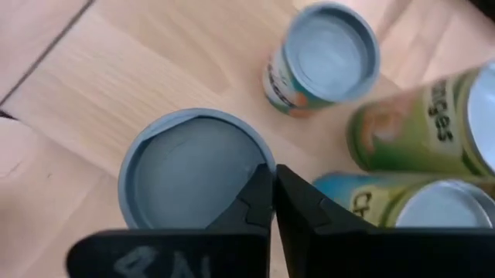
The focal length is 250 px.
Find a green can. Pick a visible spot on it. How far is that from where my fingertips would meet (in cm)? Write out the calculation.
Where the fingertips would meet: at (271, 182), depth ≈ 10.9 cm
Green can: at (320, 72), depth ≈ 16.6 cm
Forward = object depth - fingertip depth = 16.6 - 10.9 = 5.7 cm
Right of the fingertips ≈ 3.8 cm
Down from the fingertips ≈ -6.2 cm
Distance = √(forward² + right² + down²) = √(5.7² + 3.8² + (-6.2)²) = 9.2 cm
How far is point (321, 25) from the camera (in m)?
0.17
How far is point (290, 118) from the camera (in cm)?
20.8
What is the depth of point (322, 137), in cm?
21.3
